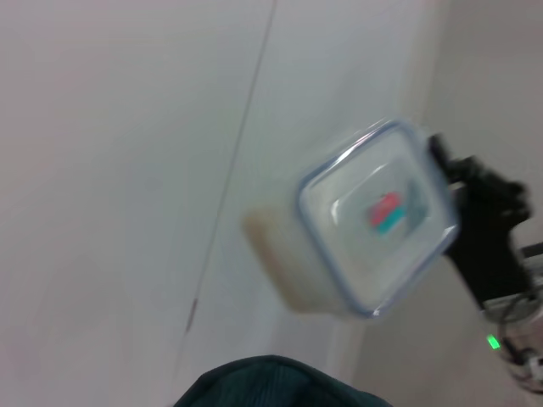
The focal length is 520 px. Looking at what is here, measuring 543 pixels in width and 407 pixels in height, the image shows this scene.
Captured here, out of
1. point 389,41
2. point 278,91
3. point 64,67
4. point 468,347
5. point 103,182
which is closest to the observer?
point 64,67

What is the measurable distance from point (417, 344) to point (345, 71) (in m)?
1.039

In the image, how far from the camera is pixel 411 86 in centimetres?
147.3

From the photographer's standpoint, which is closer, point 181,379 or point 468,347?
point 181,379

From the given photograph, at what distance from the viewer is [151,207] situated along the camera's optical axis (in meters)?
0.544

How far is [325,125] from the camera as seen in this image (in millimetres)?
937

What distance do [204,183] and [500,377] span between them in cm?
133.4

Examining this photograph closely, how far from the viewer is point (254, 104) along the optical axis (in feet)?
2.262

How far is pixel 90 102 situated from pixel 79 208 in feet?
0.303

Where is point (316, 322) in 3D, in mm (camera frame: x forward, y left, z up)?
(1177, -114, -266)

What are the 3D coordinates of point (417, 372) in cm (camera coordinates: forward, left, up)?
(165.5, -48.2, -53.0)

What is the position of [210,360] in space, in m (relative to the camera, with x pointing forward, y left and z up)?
(0.755, 0.080, -0.226)

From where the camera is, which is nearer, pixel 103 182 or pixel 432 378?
pixel 103 182

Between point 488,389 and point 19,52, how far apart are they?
161.0 centimetres

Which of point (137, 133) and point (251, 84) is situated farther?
point (251, 84)

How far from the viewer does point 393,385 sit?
1680 mm

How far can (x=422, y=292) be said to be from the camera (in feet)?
5.496

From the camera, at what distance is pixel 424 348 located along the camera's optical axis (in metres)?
1.654

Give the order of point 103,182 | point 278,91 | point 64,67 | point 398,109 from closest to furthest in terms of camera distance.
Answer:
1. point 64,67
2. point 103,182
3. point 278,91
4. point 398,109

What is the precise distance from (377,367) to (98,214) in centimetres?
143.3

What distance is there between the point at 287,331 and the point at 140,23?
0.700 metres

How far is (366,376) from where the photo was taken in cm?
171.8

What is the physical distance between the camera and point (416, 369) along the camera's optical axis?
5.440ft
